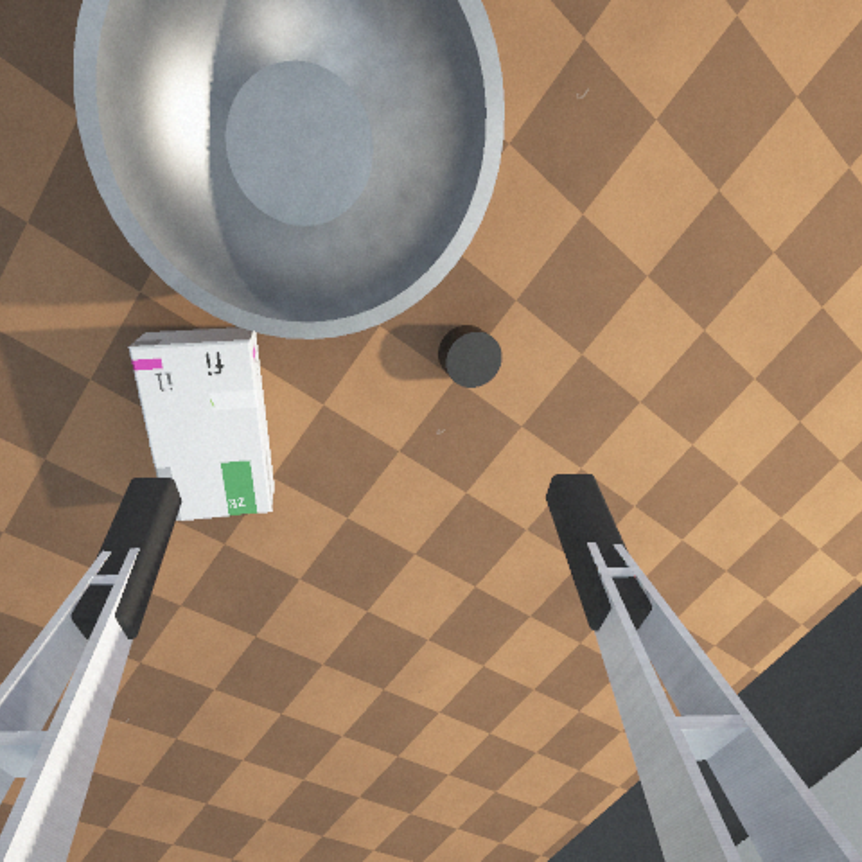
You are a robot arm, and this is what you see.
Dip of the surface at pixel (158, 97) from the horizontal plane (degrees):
53°
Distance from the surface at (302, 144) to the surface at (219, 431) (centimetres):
9.5 cm
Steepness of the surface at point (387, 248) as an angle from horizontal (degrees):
52°
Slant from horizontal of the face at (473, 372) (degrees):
0°
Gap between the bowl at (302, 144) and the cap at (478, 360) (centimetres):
3.4 cm
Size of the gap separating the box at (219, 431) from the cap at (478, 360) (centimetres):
6.7 cm
